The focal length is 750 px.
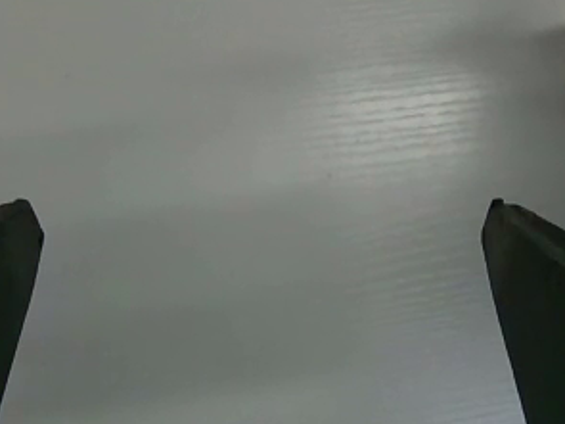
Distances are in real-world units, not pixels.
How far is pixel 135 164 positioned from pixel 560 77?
0.188 metres

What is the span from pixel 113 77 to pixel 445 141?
0.477 feet

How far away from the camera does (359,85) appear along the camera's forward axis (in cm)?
32.1

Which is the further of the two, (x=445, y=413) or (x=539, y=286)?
(x=445, y=413)

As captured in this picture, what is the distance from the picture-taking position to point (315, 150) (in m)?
0.323

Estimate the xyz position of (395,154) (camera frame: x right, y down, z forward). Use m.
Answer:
(0.049, -0.025, 0.323)

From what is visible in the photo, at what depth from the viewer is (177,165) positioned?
0.323 metres

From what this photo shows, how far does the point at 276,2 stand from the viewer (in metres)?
0.317

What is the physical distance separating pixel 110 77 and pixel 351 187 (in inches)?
4.48

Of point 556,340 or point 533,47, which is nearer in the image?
point 556,340

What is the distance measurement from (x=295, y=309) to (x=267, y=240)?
3.2 cm

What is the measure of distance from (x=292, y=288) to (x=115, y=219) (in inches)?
3.19

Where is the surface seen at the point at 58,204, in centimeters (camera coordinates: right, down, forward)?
(-9.6, -0.4, 32.4)

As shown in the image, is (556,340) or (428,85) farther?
(428,85)

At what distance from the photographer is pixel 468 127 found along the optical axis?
0.323m

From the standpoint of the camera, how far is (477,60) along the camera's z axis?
1.050ft

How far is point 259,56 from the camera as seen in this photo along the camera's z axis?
12.55 inches

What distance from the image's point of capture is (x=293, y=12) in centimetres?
31.7

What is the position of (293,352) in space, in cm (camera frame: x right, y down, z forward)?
(0.5, 5.9, 33.1)

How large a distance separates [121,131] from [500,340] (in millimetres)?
187

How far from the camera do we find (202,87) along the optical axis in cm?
32.0
